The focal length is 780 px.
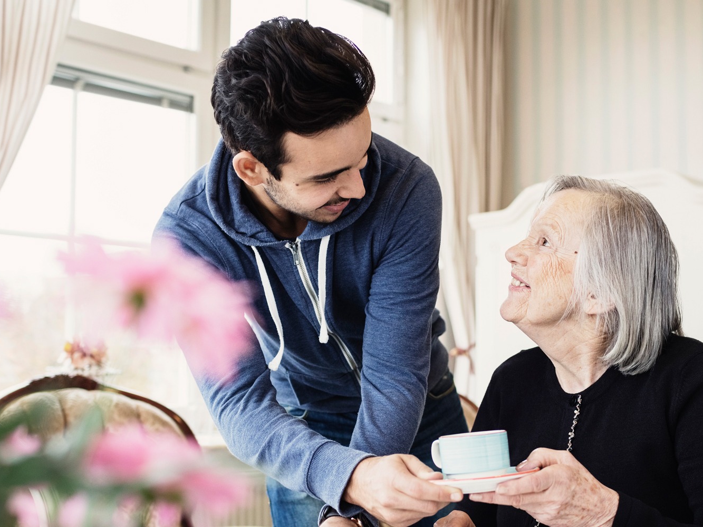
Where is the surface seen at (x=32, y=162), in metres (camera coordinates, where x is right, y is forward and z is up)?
(-1.18, 2.95, 0.37)

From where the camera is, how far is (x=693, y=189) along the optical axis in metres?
3.03

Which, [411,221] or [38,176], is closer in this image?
[411,221]

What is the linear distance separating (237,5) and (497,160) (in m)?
1.70

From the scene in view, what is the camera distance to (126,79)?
315 centimetres

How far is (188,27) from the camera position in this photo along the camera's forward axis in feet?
11.3

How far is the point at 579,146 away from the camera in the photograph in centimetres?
427

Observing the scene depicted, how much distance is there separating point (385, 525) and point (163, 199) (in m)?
2.15

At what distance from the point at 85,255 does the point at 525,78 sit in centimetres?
451

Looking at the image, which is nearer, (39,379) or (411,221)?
(411,221)

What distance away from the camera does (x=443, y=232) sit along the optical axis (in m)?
4.28

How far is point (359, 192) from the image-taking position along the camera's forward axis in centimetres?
132

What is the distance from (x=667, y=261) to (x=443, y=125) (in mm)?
2913

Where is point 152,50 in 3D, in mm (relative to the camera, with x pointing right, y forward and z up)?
(-808, 3213, 864)

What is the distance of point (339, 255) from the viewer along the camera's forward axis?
1.49m

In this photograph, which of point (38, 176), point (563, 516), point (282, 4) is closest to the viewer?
point (563, 516)

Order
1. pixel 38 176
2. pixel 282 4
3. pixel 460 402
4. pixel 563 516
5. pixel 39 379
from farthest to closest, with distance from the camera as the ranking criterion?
pixel 282 4 > pixel 38 176 > pixel 39 379 > pixel 460 402 > pixel 563 516

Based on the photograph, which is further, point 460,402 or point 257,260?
point 460,402

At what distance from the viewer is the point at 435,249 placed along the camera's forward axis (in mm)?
1486

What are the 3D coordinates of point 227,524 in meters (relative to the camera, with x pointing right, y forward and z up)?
(-0.49, 3.09, -1.02)

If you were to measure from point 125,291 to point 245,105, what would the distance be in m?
0.95

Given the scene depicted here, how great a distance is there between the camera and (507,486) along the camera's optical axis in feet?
3.36

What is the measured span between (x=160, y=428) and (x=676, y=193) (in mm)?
2146
